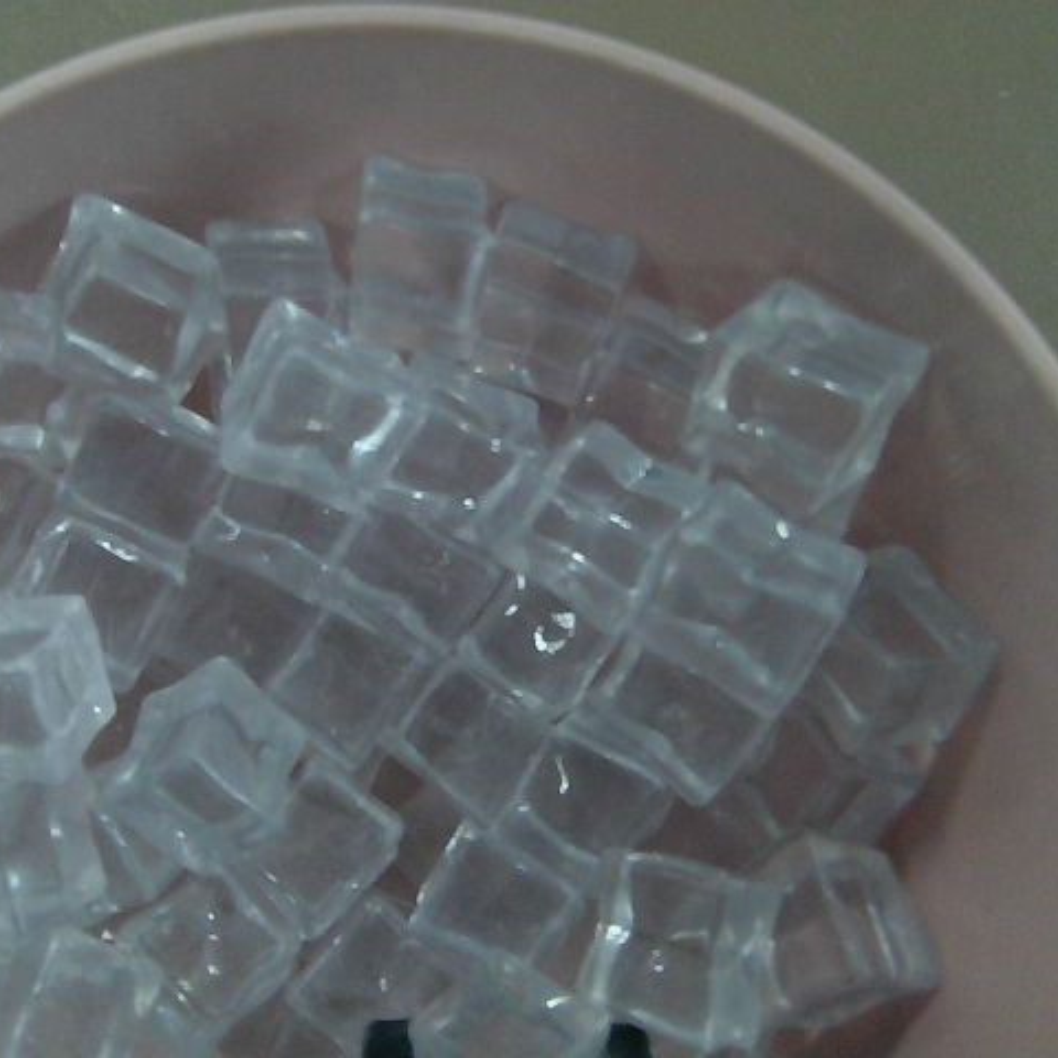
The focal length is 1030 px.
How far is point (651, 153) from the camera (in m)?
0.149
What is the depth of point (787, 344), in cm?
14.8
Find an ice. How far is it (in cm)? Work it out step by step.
Pixel: (422, 230)
Edge pixels: (399, 349), (432, 171)
Apparent size = sqrt((432 - 399)^2 + (349 - 171)^2) = 181 px
True size ≈ 2.8 cm
Depth = focal length * true size / apparent size = 1030 * 2.8 / 181 = 15.9 cm
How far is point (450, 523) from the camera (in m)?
0.164
